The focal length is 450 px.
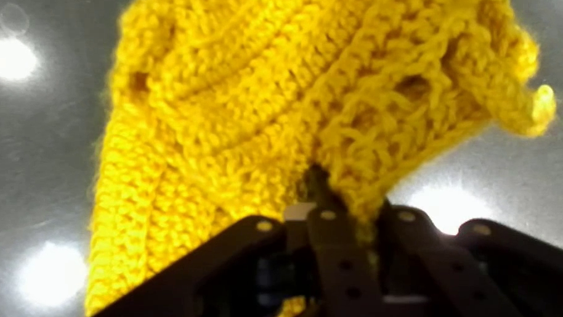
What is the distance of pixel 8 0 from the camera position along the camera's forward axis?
0.22m

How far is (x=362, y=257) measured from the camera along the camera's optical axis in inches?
4.06

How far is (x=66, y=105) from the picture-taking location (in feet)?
0.71

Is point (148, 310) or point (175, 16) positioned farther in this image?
point (175, 16)

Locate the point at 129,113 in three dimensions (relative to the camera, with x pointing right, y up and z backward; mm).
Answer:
(-54, 16, -157)

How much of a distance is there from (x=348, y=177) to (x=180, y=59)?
7.1 cm

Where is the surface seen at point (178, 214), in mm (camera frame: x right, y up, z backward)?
(-40, -22, -176)

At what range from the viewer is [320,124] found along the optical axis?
159 mm

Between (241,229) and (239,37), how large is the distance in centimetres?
8.0

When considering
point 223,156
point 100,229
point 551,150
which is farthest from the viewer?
point 551,150

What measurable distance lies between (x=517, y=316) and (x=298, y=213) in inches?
2.73

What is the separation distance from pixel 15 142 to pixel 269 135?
13.8cm

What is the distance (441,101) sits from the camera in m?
0.14

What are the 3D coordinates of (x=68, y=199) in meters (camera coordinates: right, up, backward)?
(-0.105, -0.020, -0.219)

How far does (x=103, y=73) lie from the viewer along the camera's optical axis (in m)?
0.22

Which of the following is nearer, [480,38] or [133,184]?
[480,38]

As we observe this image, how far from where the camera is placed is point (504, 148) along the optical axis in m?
0.21

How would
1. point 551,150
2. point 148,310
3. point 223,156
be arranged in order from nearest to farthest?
point 148,310 → point 223,156 → point 551,150

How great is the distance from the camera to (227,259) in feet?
0.34

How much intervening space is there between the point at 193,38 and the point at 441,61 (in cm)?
8.4

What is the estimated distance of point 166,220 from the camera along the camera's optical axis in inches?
6.94

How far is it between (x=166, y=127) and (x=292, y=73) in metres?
0.05
